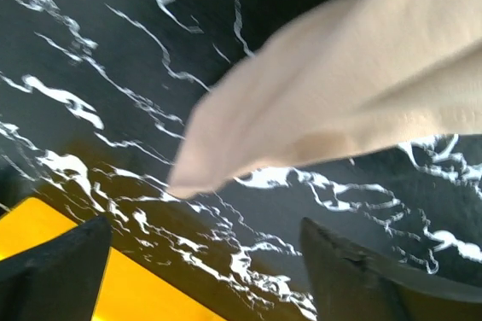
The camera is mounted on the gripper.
* **axial distance tip to the beige cloth at (374, 71):** 3.7 cm.
* **lateral move to align with the beige cloth at (374, 71):** 6.8 cm to the right.
